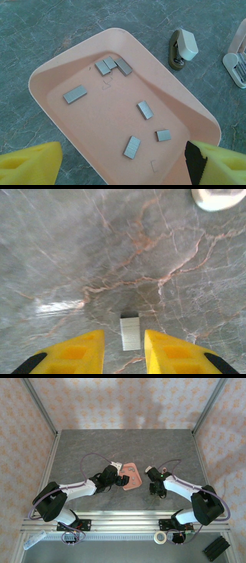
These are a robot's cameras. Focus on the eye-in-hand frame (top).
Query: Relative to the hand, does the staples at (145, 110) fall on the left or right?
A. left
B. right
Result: B.
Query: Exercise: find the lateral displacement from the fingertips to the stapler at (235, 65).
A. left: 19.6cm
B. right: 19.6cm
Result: B.
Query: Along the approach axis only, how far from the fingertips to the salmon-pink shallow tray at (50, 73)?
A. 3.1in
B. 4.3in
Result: A.
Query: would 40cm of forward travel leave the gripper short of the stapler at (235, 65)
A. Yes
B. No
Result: B.
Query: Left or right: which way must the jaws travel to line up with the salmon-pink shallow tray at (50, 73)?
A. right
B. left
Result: B.
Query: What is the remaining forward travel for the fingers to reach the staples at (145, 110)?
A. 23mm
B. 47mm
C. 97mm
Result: C.
